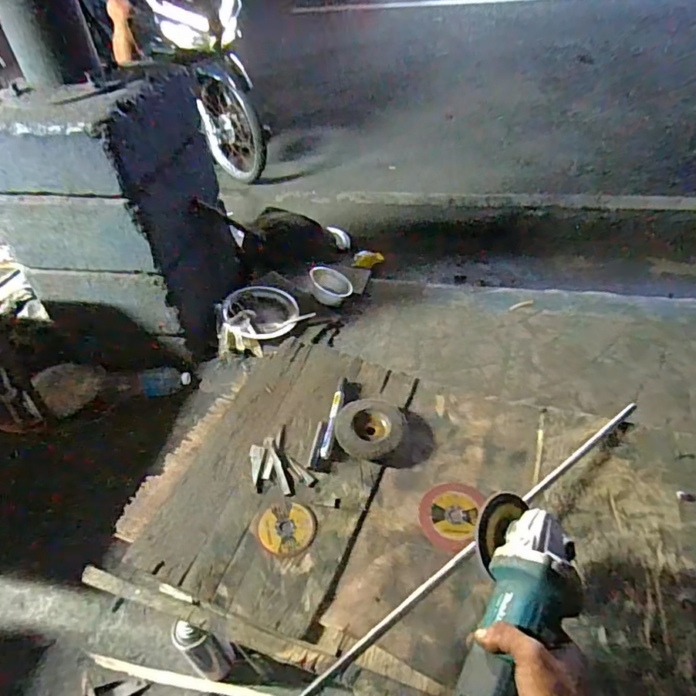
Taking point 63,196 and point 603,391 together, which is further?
point 603,391

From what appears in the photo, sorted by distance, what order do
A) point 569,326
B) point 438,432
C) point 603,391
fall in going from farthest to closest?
point 569,326, point 603,391, point 438,432

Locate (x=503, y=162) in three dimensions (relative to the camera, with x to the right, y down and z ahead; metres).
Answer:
(0.697, -0.831, 2.329)

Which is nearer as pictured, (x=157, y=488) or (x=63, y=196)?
(x=157, y=488)

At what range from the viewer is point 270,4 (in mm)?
1961

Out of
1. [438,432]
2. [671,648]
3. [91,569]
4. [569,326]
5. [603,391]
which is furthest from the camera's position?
[569,326]

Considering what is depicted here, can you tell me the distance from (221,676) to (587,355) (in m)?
1.09

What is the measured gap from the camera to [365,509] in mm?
687

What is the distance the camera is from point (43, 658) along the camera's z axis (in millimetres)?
948

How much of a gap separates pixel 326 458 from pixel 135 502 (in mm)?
256

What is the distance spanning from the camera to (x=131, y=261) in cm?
122.2

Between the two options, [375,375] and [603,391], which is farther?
[603,391]

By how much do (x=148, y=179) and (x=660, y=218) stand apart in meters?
1.72

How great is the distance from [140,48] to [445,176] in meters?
1.29

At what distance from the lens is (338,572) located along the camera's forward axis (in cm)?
63.0

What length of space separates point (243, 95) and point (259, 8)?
0.31m

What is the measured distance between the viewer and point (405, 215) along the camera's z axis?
227.0cm

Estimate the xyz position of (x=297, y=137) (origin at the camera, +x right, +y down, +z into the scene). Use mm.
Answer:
(-215, -896, 2216)

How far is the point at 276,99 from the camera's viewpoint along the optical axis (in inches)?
84.06

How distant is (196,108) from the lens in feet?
6.79

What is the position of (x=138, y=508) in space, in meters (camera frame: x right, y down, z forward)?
(-0.271, 0.208, 0.673)

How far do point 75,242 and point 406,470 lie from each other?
38.32 inches

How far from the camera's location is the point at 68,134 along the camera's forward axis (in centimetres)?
100.6
